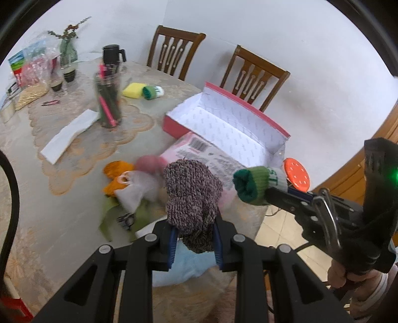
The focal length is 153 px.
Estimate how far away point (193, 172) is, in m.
0.114
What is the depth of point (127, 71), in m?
0.515
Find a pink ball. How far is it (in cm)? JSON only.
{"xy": [149, 163], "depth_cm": 25.9}
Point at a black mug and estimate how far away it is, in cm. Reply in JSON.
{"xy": [113, 53], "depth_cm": 48.8}
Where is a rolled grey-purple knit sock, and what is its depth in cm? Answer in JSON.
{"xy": [193, 196], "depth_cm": 10.4}
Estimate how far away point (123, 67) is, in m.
0.542
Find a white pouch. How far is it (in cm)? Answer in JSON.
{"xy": [134, 189], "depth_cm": 21.9}
